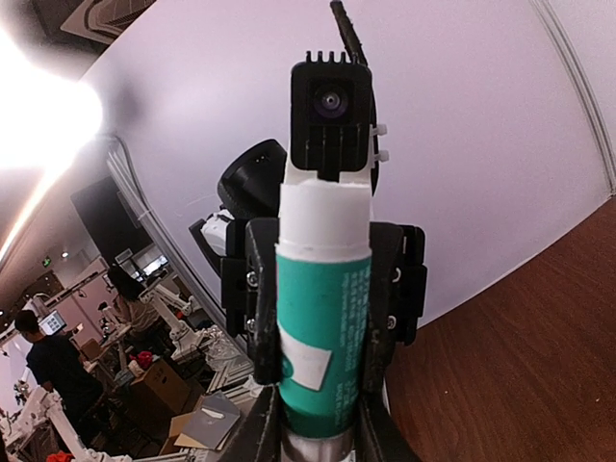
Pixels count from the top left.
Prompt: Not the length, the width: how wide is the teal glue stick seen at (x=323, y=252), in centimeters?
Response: 2.2 cm.

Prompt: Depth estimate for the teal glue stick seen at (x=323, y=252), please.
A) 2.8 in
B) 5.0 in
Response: A

